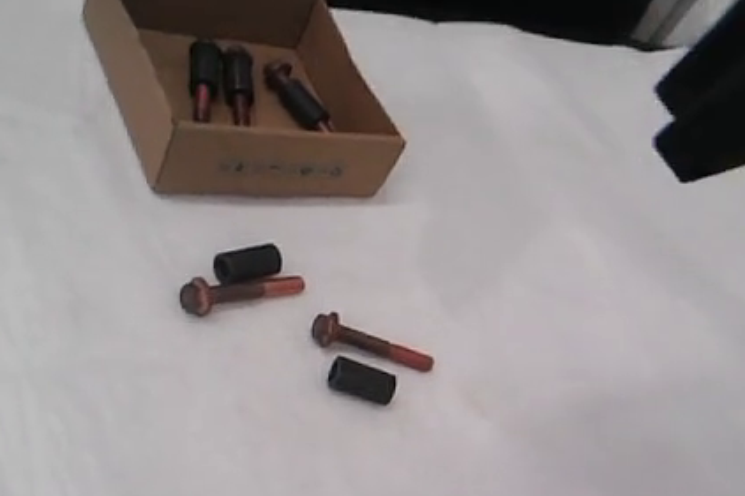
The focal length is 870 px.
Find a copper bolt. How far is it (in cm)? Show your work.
Pixel: (331, 332)
Edge pixels: (315, 323), (421, 372)
Size in the image = √((421 - 315)² + (372 - 323)²) = 117 px
True size ≈ 6.7 cm
Distance = focal length × true size / size in the image = 870 × 6.7 / 117 = 49.8 cm
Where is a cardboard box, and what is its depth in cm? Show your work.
Pixel: (150, 6)
Edge pixels: (106, 76), (361, 76)
Size in the image = 361 - 106 = 255 px
True size ≈ 15.6 cm
Distance = focal length × true size / size in the image = 870 × 15.6 / 255 = 53.2 cm
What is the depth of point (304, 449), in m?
0.424
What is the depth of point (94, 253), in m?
0.437
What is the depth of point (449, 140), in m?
0.642
